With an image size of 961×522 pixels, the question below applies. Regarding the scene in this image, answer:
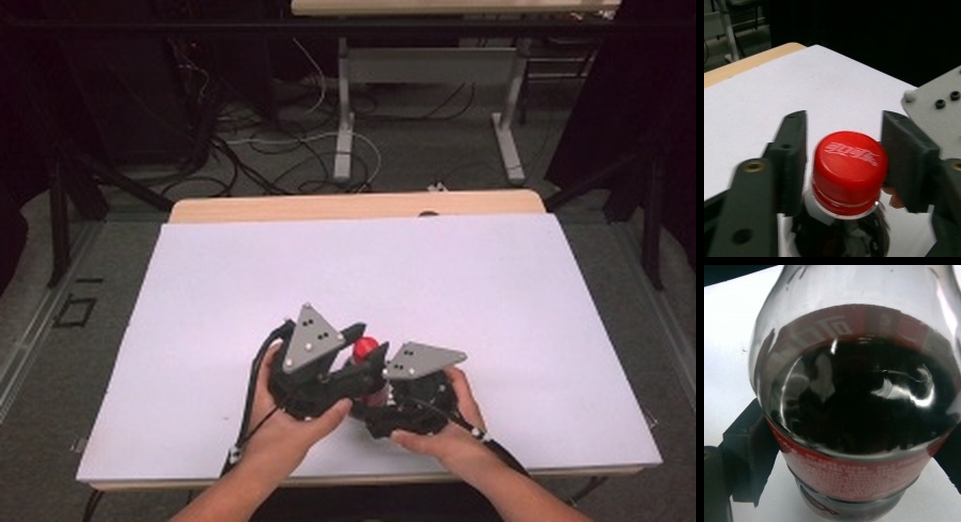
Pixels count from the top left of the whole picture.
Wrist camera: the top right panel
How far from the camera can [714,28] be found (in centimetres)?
156.1

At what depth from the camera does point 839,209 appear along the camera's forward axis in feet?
0.30

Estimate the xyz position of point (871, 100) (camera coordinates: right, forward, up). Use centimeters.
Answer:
(7.7, 46.5, 5.7)

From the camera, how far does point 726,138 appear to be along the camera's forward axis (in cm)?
36.8

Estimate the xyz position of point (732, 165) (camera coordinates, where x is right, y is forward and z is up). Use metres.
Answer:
(-0.144, 0.331, -0.053)

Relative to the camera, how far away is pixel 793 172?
0.08m

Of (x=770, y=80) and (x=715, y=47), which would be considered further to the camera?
(x=715, y=47)

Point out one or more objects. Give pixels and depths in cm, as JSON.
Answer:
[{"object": "red cap", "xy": [847, 171], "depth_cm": 8.8}]

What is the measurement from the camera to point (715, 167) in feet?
1.07

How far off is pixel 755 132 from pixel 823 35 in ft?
3.15

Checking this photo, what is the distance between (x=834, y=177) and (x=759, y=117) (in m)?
0.35

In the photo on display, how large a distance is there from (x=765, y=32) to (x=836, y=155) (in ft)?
7.63

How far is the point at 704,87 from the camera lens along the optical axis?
1.575ft

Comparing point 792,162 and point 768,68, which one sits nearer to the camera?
point 792,162

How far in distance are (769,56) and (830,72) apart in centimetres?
18.1

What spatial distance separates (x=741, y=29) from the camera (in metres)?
2.07

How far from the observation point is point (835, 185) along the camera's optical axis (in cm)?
8.6

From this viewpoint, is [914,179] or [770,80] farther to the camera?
[770,80]
